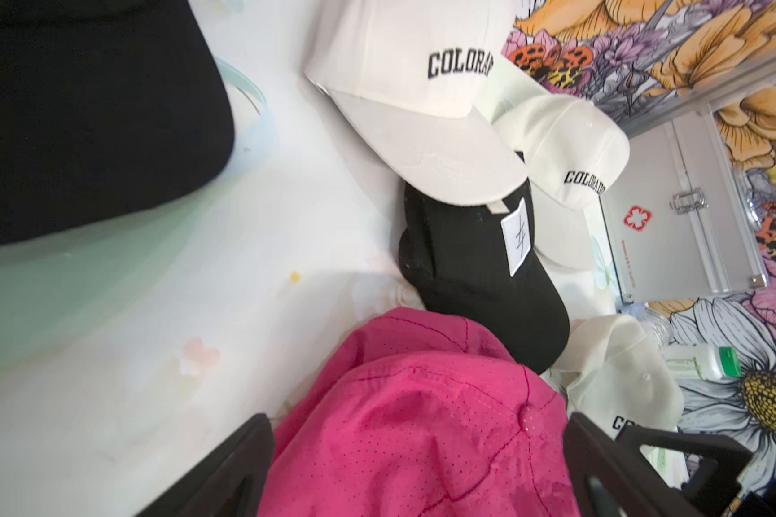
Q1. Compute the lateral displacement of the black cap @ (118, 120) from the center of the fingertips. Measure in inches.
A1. Roughly 5.7 inches to the left for the black cap @ (118, 120).

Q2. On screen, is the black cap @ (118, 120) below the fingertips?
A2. No.

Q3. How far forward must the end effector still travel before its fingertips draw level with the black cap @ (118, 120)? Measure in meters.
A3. That'd be 0.093 meters.

